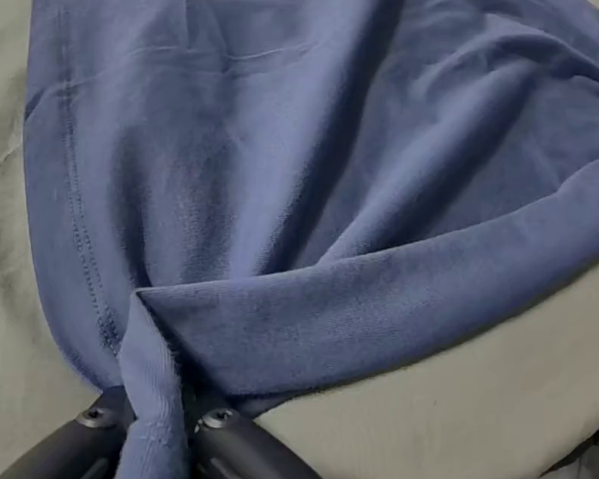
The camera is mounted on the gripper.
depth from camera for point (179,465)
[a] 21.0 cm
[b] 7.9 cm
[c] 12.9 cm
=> b
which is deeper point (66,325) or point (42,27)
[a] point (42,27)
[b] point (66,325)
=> a
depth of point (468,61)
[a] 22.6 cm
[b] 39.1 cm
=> a
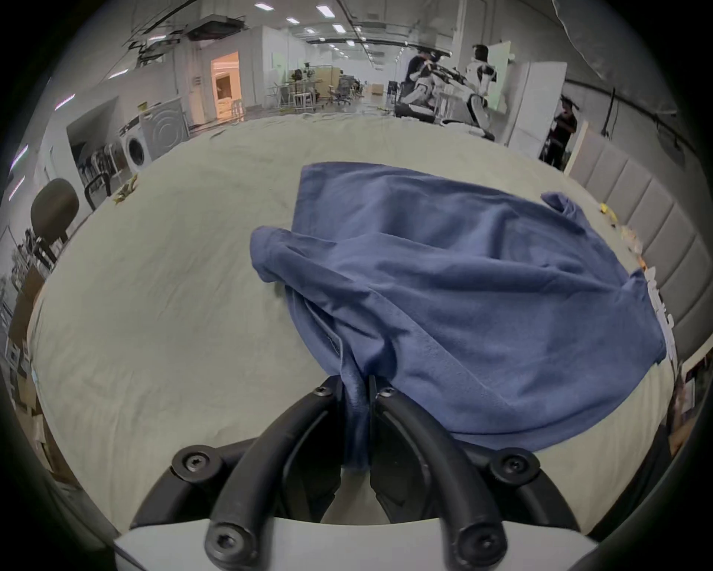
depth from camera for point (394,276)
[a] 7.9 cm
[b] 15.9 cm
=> b
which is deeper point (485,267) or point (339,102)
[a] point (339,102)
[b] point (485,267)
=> a
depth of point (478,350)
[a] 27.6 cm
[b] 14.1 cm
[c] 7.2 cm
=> b
